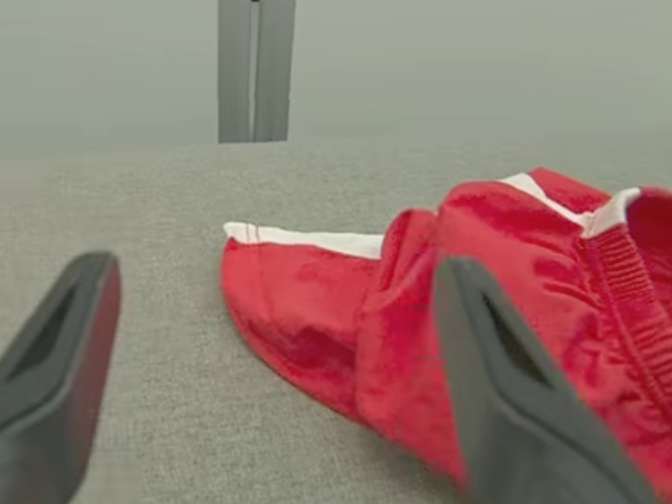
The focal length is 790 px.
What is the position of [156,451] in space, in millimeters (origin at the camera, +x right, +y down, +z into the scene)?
(-63, 70, 268)

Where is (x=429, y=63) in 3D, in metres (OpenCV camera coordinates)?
(0.099, -0.205, 0.860)

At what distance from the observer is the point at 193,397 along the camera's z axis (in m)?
0.291

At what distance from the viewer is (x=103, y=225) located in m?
0.396

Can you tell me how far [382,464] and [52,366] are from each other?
207mm

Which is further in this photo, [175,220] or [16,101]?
[16,101]

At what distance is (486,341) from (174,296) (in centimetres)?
26.4

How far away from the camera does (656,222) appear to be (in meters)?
0.305

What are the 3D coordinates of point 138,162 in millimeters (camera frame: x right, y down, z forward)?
(-122, -56, 475)

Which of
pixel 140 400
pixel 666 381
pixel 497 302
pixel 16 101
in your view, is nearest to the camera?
pixel 497 302

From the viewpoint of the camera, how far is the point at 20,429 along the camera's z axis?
0.244 ft

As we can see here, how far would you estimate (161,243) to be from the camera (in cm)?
38.5

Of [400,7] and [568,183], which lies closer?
[568,183]

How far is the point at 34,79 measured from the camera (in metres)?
0.752

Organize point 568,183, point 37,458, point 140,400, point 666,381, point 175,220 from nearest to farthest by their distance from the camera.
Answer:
point 37,458
point 666,381
point 140,400
point 568,183
point 175,220

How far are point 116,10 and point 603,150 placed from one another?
18.49 inches

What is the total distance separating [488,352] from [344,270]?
9.83 inches

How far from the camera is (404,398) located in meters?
0.263

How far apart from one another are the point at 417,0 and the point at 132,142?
1.092ft

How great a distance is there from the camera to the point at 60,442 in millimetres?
80

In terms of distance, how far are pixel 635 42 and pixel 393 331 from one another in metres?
0.757

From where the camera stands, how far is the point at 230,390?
0.295 meters

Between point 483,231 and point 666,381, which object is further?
point 483,231
